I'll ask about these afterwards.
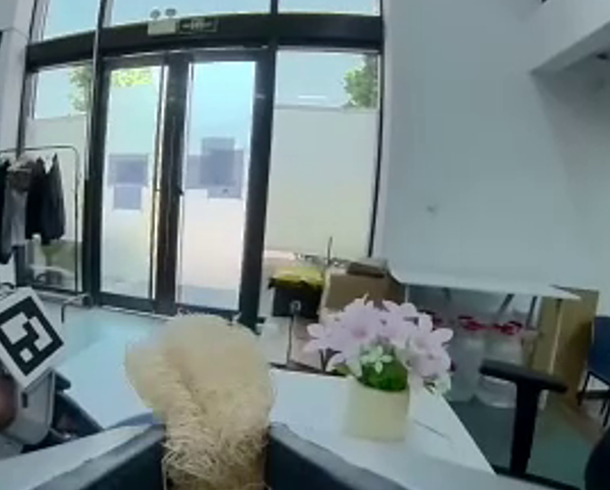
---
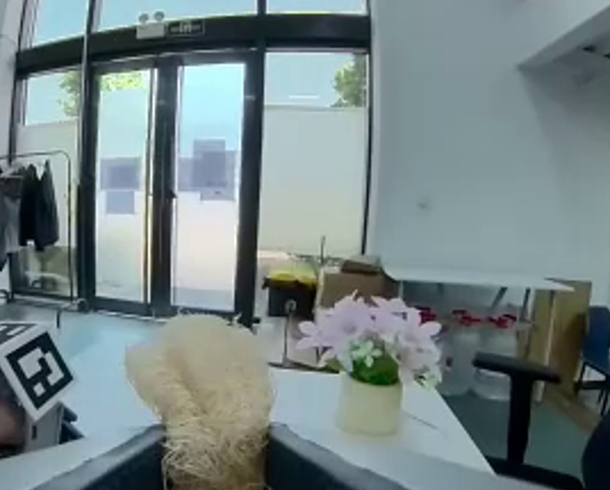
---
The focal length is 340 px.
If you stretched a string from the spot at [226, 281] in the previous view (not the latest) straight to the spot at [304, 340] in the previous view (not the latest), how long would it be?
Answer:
The distance is about 1.06 m.
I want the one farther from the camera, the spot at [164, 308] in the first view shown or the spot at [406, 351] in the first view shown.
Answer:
Looks like the spot at [164, 308] in the first view shown.
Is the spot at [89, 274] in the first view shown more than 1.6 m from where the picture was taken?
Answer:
yes
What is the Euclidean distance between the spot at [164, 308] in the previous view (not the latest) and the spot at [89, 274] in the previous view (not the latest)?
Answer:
0.82 m or so.
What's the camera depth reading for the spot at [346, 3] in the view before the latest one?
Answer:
The camera is 2.71 m from the spot at [346, 3] in the view before the latest one.
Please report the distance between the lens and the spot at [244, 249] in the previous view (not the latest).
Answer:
I'd say 2.81 m.
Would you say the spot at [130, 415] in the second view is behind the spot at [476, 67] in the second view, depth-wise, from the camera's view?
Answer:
no
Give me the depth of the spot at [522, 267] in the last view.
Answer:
The depth is 2.63 m.
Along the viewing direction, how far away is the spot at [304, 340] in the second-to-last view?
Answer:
Somewhere near 2.08 m.
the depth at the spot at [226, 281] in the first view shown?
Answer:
The depth is 2.86 m.
